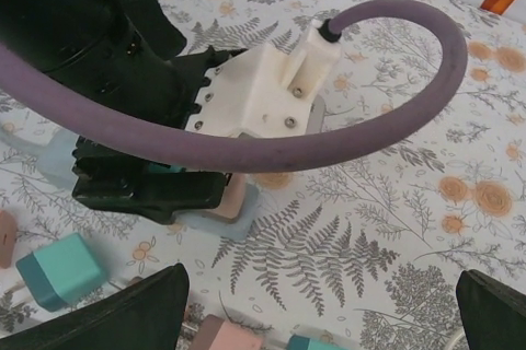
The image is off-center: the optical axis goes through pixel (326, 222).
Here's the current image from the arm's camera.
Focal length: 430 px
Query: Vector, fingertips to the teal plug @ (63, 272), camera axes x right, y up, z backward, inches.
Result: (-7.3, -0.7, -6.1)
